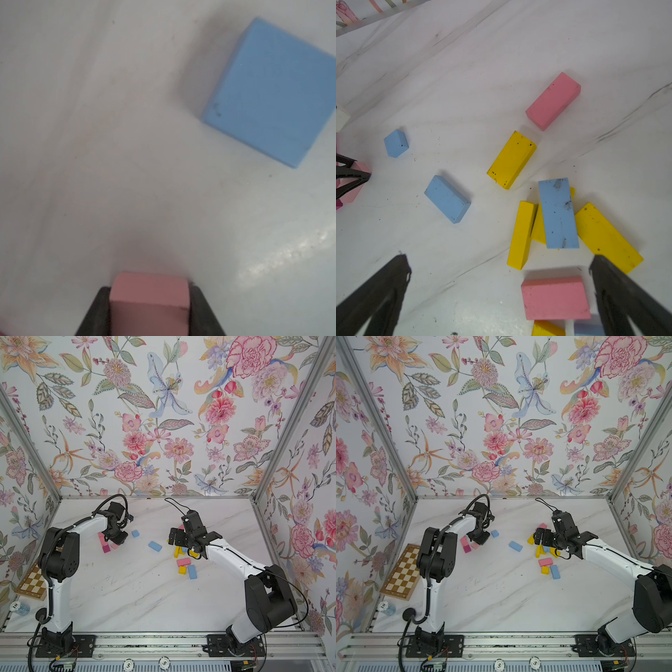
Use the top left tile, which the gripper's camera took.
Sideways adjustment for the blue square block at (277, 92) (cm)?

3.5 cm right.

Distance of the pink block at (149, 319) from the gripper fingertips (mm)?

~12 mm.

